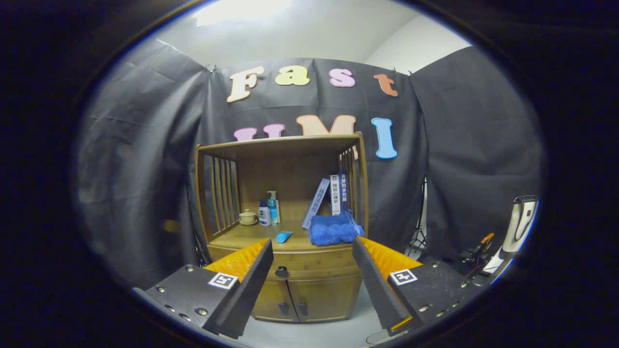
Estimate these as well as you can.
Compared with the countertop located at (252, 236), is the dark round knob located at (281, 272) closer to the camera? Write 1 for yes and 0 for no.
1
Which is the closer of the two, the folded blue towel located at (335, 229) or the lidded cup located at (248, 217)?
The folded blue towel sits closer.
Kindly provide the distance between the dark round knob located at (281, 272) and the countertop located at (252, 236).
Best guess: 21.6 cm.
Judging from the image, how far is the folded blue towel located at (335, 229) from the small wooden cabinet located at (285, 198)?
Best guess: 39.6 cm.
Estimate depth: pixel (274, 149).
57.2 cm, roughly.
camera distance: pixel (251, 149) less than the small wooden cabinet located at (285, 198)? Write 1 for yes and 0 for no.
1
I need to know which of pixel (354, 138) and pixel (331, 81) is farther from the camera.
Probably pixel (331, 81).
